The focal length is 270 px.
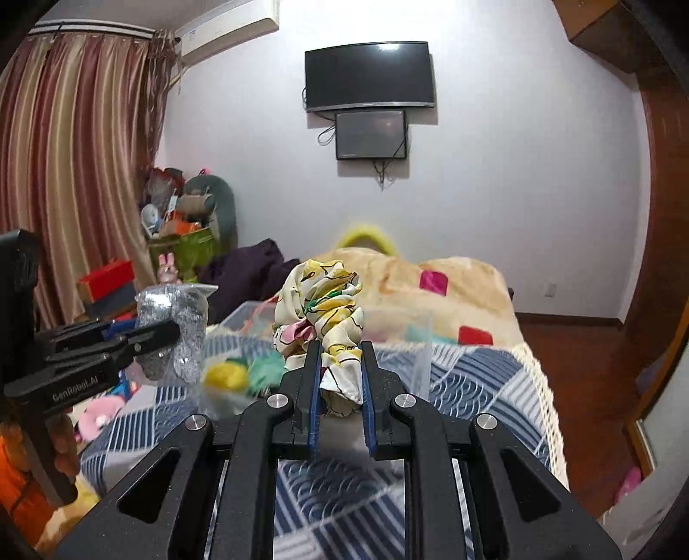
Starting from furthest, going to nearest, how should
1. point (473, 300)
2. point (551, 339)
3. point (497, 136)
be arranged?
1. point (551, 339)
2. point (497, 136)
3. point (473, 300)

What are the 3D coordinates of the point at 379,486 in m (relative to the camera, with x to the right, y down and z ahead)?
(0.036, 0.169, 0.177)

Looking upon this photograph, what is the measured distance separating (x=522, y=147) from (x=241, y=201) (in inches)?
72.60

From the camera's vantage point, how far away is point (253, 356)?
1.222 feet

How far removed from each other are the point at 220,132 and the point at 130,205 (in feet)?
2.686

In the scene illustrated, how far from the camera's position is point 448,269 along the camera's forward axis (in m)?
0.773

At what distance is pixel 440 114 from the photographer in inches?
46.35

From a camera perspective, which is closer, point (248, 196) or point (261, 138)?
point (261, 138)

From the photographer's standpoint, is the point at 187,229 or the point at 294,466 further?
the point at 187,229

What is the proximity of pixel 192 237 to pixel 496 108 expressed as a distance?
1.961 m

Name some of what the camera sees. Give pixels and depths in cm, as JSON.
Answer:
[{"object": "yellow ball", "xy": [226, 375], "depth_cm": 23.8}, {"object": "floral yellow-white cloth", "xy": [321, 310], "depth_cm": 13.0}]

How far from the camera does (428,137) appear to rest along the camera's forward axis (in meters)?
1.254

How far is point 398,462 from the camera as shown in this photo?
0.186 meters

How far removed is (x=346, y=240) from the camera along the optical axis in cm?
161.4

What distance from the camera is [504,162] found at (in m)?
1.173

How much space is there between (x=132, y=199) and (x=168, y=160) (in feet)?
1.869

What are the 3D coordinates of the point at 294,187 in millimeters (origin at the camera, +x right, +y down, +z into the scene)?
(-265, -621, 1584)

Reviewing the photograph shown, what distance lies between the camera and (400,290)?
71.3 centimetres
